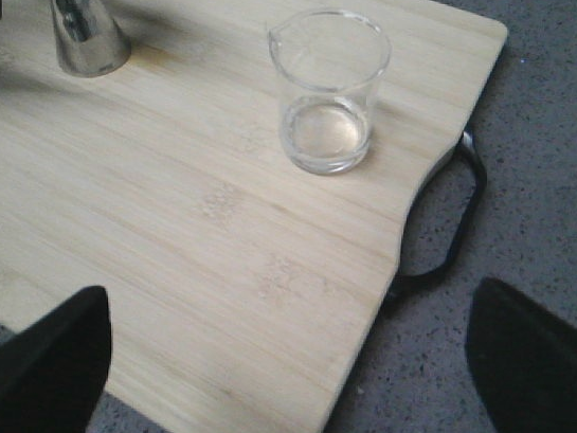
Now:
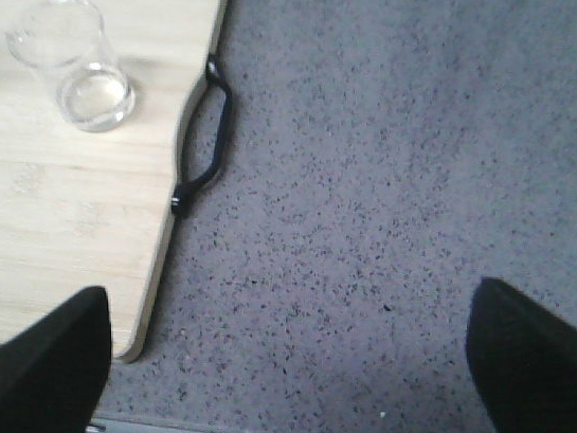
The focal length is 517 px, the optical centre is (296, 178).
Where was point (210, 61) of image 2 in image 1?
[466, 132]
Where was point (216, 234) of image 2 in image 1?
[426, 357]
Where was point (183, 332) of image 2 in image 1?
out of view
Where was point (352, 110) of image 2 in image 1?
out of view
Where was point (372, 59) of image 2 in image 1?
out of view
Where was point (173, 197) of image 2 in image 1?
[389, 290]
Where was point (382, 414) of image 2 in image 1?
out of view
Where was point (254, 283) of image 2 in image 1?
out of view
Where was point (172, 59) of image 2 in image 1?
[420, 115]
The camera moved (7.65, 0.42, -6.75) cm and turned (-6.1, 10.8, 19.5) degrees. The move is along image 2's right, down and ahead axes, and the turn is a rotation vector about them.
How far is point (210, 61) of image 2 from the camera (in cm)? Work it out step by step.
Same point in image 1: (466, 132)
Lens distortion: small
Corrected for the turn = (466, 132) rotated by (6.1, -10.8, -19.5) degrees = (334, 42)
Parallax in x = 334 - 210 = 124 px
Pixels from centre = 334 - 296 = 38 px
Depth = (focal length * move right - pixels from centre * move ahead) / parallax = (517 * 7.65 - 38 * (-6.75)) / 124 = (3955.05 - (-256.5)) / 124 = 4211.55 / 124 = 34.0 cm
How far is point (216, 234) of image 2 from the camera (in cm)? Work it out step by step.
Same point in image 1: (426, 357)
Lens distortion: small
Corrected for the turn = (426, 357) rotated by (6.1, -10.8, -19.5) degrees = (365, 259)
Parallax in x = 365 - 216 = 149 px
Pixels from centre = 365 - 296 = 69 px
Depth = (focal length * move right - pixels from centre * move ahead) / parallax = (517 * 7.65 - 69 * (-6.75)) / 149 = (3955.05 - (-465.75)) / 149 = 4420.8 / 149 = 29.7 cm
